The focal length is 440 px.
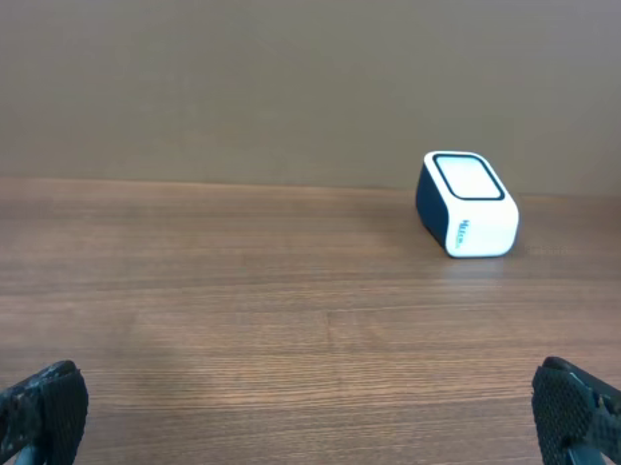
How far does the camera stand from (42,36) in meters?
0.498

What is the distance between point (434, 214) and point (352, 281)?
5.98 inches

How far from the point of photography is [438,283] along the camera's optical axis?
0.449 m

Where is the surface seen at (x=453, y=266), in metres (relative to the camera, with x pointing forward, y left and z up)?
(0.480, -0.158, -0.038)

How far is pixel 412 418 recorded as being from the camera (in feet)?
0.988

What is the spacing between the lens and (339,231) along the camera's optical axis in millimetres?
527

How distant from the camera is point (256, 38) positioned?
0.531m

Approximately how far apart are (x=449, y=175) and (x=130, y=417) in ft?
1.346

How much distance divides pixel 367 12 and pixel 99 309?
1.476ft

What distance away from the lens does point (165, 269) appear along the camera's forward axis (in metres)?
0.427

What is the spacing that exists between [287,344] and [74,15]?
443 millimetres

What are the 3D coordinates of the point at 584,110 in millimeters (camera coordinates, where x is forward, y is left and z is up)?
(634, -405, 181)

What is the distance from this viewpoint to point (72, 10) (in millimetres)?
487

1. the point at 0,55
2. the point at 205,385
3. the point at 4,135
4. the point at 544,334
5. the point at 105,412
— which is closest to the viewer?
the point at 105,412

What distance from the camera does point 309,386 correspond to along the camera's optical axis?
31.7cm

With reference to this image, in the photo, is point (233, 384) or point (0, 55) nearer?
point (233, 384)

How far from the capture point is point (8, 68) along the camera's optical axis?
0.511 meters

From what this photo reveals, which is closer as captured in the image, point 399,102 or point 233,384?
point 233,384

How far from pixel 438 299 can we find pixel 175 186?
1.228 feet

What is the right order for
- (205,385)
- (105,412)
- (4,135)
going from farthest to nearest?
1. (4,135)
2. (205,385)
3. (105,412)

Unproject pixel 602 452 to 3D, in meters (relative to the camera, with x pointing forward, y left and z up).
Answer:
(0.075, -0.051, -0.039)

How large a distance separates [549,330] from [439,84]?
0.352 m
